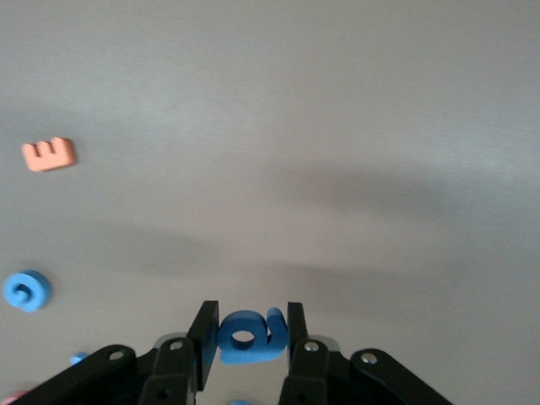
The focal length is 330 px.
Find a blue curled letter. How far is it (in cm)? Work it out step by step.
Location: (265, 346)
Opposite edges: (250, 310), (254, 362)
Span in the image = sqrt((254 - 250)^2 + (362 - 310)^2) = 52 px
True span: about 2.4 cm
Distance from the camera = focal length * true span / span in the image = 330 * 2.4 / 52 = 15.2 cm
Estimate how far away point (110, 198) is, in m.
0.25
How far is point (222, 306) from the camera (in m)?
0.26
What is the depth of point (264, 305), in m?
0.26
